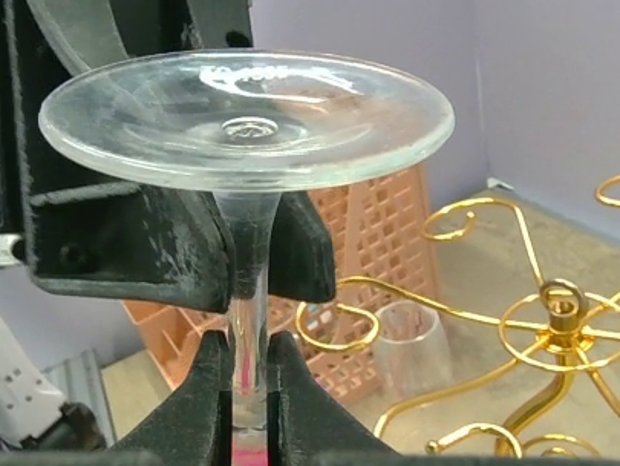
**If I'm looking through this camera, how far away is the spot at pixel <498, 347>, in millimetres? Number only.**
726

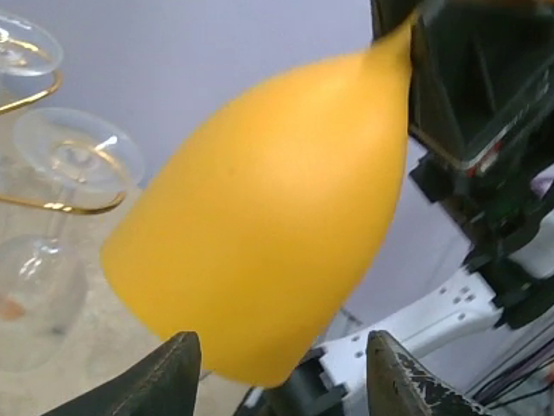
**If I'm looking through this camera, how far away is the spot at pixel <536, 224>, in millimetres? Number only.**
359

